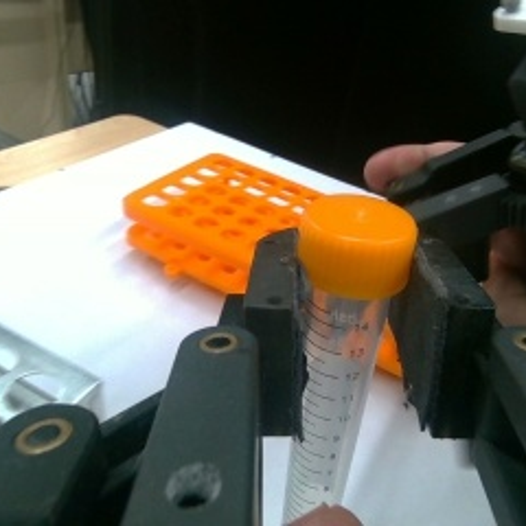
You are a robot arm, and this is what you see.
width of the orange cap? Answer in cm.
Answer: 2.2 cm
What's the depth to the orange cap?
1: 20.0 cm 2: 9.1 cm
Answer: 2
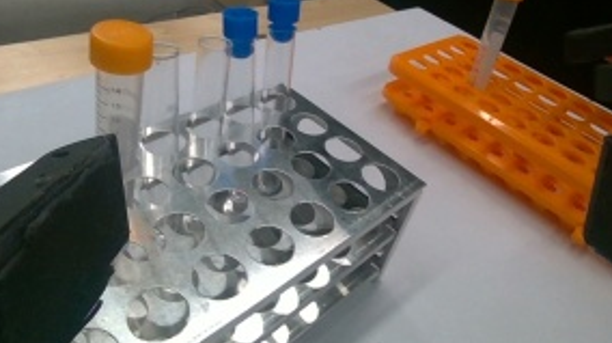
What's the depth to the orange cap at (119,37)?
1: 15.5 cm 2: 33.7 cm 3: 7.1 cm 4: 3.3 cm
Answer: 1
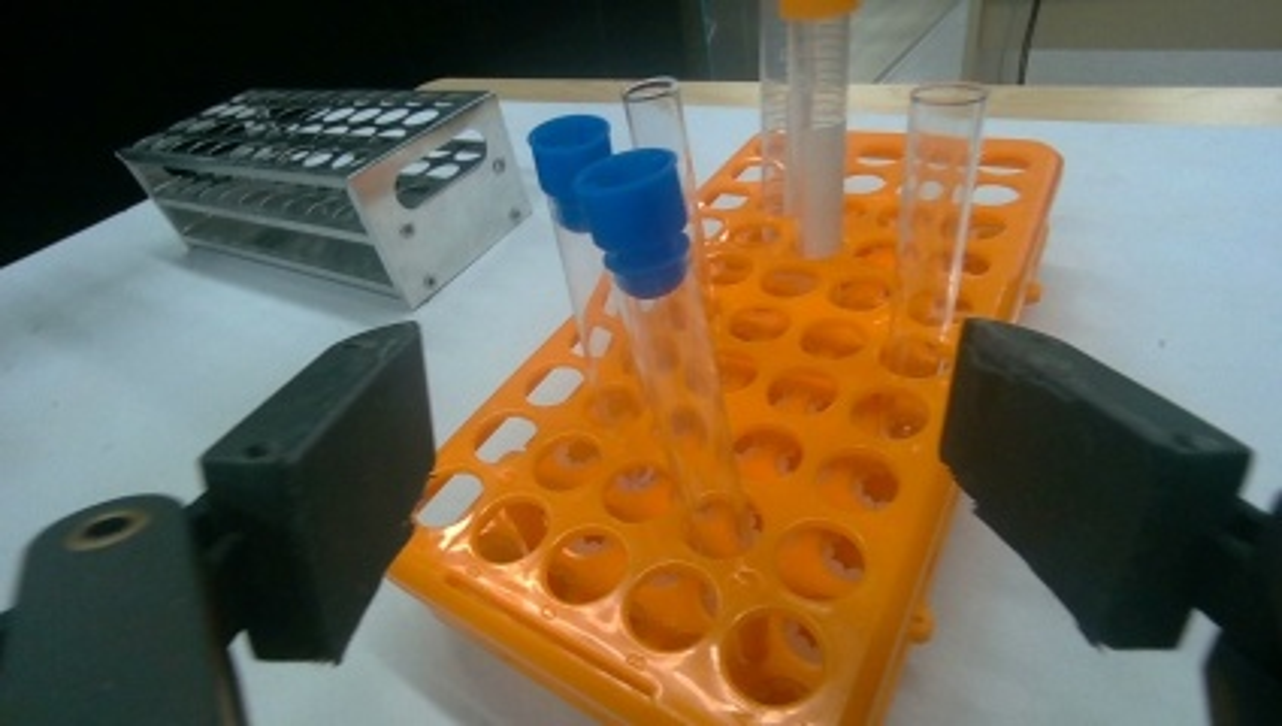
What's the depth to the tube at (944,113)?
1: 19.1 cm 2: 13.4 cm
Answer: 2
